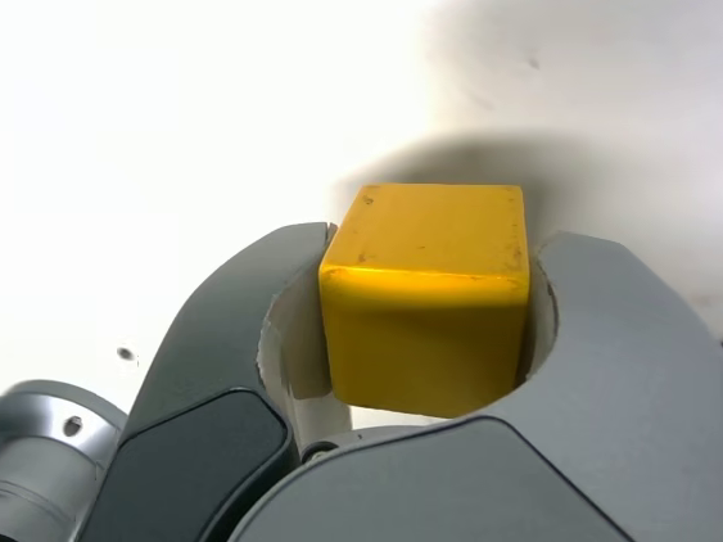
**How far apart, point to point, are pixel x=77, y=270 and the yellow cube at pixel x=426, y=293 (millimetres)?**
214

**So how far away from us is pixel x=175, y=346 in this picture (millimetres)?**
82

**How far does pixel x=586, y=252 lie from the point of view of this shot (millimetres)?**
92

**Of the yellow cube at pixel x=426, y=293 and pixel x=563, y=37, which lies nearer to the camera?**
yellow cube at pixel x=426, y=293

